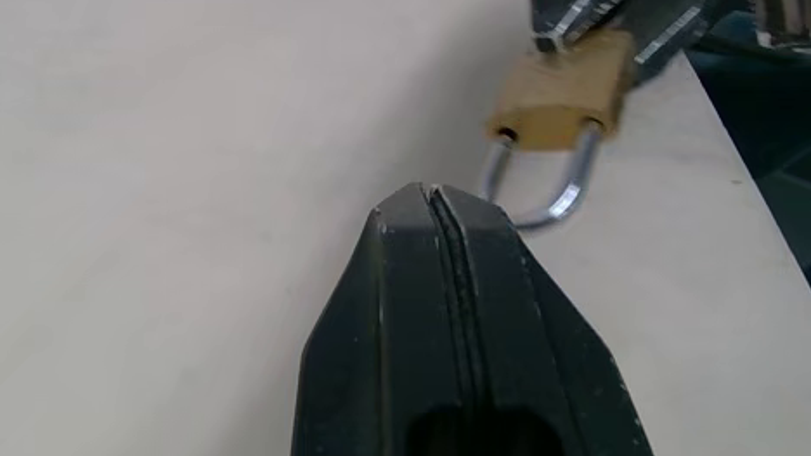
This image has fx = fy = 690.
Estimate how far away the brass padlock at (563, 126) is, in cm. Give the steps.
Physical size ≈ 1.9 cm
Edges: (499, 100), (600, 141)
Size in the image = √((600 - 499)² + (141 - 100)²) = 109 px
Depth = focal length × physical size / size in the image = 690 × 1.9 / 109 = 12.0 cm
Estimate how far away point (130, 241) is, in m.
0.227
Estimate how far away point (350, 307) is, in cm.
7.0
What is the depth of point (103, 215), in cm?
23.2
